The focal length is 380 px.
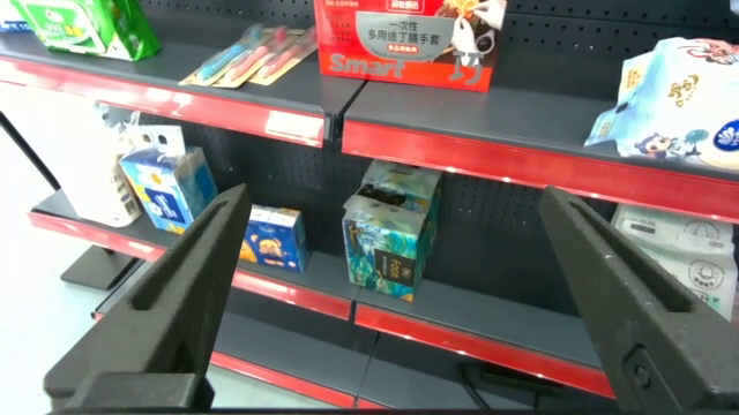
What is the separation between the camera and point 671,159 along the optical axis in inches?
14.66

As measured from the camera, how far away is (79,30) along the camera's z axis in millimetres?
540

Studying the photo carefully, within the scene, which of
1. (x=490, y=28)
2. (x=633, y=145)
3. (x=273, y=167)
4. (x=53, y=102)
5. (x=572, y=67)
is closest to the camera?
(x=633, y=145)

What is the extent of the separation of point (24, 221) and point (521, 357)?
169.8 centimetres

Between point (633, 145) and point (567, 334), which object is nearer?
point (633, 145)

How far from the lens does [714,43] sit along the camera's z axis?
342mm

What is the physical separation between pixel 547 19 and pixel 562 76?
10.7 centimetres

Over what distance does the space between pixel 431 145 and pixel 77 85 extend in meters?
0.517

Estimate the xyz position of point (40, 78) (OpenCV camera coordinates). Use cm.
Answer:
(-48.7, -20.6, 56.6)

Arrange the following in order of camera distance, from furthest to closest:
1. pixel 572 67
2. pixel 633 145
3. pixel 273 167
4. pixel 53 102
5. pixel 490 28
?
pixel 273 167 > pixel 53 102 > pixel 572 67 > pixel 490 28 > pixel 633 145

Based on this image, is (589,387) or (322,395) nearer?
(589,387)

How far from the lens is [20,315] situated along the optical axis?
1124 millimetres

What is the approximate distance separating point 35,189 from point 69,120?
115.2 cm

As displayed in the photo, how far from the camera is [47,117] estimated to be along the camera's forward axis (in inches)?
26.00

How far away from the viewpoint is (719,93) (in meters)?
0.323

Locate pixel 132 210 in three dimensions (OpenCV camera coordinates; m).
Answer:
(-0.503, -0.012, 0.812)

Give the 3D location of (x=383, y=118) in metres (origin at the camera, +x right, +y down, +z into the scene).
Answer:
(0.019, -0.114, 0.444)

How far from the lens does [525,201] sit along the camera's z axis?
74.4cm

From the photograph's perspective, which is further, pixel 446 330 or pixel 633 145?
pixel 446 330

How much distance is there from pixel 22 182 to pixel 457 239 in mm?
1712

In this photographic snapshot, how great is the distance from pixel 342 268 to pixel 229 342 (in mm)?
421

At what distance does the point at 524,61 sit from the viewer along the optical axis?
56.5cm

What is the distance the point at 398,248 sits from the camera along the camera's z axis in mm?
618
